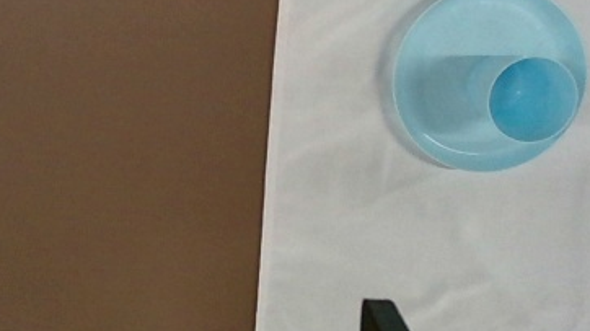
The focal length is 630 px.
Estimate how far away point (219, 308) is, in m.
0.68
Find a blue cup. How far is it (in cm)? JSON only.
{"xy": [533, 100], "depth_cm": 58.4}
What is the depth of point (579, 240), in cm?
64.6
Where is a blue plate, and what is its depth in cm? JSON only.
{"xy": [434, 90], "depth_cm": 62.3}
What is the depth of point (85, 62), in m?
0.64
